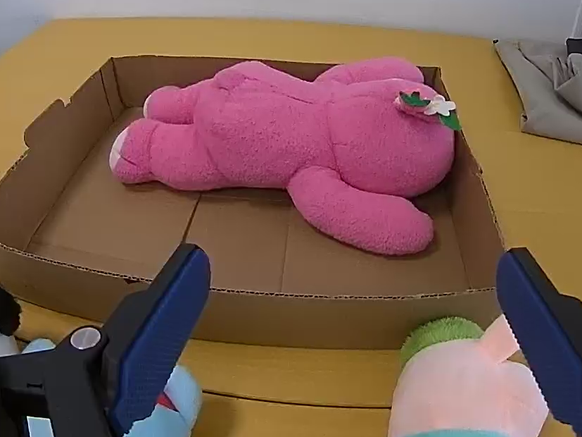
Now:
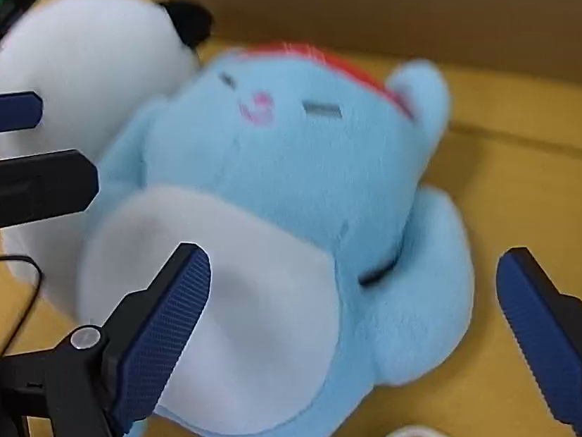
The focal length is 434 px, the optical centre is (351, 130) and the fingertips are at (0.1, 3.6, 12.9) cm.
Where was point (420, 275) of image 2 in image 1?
out of view
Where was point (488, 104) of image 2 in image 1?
[238, 375]
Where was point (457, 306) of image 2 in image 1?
out of view
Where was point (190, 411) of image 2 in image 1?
out of view
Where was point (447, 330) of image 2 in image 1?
out of view
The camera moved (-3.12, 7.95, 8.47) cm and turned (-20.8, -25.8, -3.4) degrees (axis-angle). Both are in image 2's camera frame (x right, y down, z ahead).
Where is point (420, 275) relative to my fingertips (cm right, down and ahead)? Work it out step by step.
In image 1: out of view, so can't triangulate
Estimated depth ≈ 15.6 cm
Right of the camera ≈ 2.6 cm
Down from the camera ≈ 5.5 cm
From the fingertips = (right, down, depth) - fingertips = (2.6, 5.5, 15.6) - (0.1, 3.6, 12.9) = (2.5, 1.9, 2.7) cm
Is that point where the fingertips would close? no
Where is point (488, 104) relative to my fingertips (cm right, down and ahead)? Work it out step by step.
In image 1: (238, 375)
Lens distortion: too large to triangulate
Estimated depth ≈ 24.2 cm
Right of the camera ≈ 7.9 cm
Down from the camera ≈ -1.5 cm
From the fingertips = (right, down, depth) - fingertips = (7.9, -1.5, 24.2) - (0.1, 3.6, 12.9) = (7.8, -5.1, 11.3) cm
Is that point where the fingertips would close? no
